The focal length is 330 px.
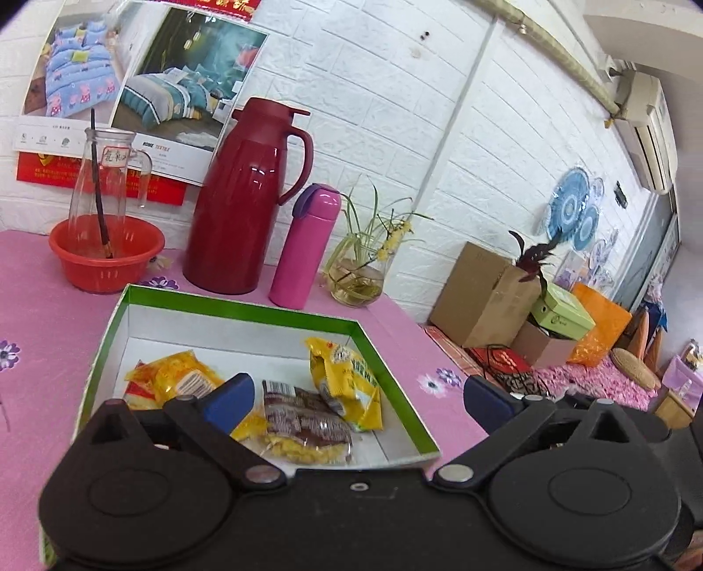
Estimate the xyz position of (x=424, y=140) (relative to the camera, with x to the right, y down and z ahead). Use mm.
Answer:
(137, -341, 629)

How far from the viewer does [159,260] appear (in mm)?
463

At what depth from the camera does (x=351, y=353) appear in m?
0.318

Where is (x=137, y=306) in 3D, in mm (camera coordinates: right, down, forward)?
(-234, 6, 286)

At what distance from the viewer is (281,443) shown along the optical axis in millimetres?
242

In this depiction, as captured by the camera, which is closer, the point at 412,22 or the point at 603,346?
the point at 412,22

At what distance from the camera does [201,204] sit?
0.433 m

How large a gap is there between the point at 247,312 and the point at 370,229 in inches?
13.17

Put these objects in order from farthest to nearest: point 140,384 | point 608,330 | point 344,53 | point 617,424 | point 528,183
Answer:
point 608,330
point 528,183
point 344,53
point 140,384
point 617,424

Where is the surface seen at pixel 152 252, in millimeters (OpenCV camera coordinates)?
(-269, -62, 361)

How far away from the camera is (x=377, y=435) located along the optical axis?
320 millimetres

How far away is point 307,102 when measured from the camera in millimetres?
494

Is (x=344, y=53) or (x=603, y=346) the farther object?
(x=603, y=346)

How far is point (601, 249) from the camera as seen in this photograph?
1.286 meters

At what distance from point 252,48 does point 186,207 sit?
292 millimetres

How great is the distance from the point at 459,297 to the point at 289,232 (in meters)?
0.528

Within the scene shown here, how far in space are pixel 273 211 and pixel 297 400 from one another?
0.302 metres

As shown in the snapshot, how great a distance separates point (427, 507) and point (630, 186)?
187.4 cm

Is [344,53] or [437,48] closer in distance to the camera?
[344,53]

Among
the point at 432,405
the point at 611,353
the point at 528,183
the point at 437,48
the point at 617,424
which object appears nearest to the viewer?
the point at 617,424

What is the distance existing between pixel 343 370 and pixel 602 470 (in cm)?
25.3

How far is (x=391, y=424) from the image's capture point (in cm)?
31.1

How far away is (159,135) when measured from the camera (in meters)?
0.394
